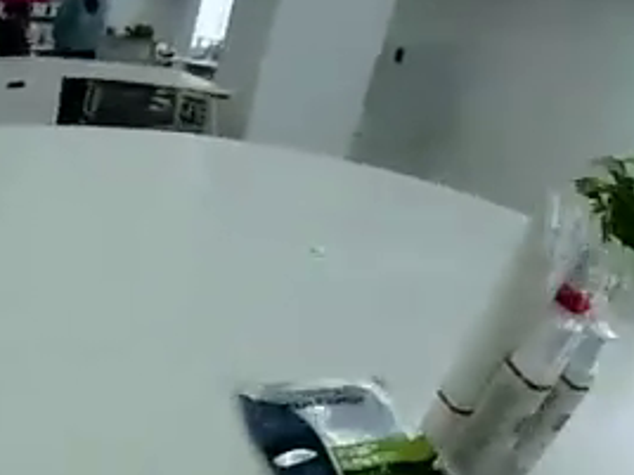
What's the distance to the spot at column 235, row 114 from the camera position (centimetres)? The camera is 285.1 centimetres from the spot at column 235, row 114.
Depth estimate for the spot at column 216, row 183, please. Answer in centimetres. Depth: 71.5 centimetres.
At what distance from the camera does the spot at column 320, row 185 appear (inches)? Looks like 35.3 inches.
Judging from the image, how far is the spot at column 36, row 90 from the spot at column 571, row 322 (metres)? approx 2.162 metres
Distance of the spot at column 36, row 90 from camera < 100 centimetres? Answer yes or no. No
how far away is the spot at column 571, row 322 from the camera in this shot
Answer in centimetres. Somewhere near 26.5 centimetres.
